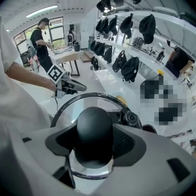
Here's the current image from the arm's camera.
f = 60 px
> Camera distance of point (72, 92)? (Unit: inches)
11.7 inches.
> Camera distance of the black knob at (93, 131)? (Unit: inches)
3.5 inches.
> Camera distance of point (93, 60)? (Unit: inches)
49.9 inches.
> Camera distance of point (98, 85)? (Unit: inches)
61.8 inches.
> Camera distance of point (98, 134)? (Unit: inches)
3.5 inches.
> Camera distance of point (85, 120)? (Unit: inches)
3.8 inches.
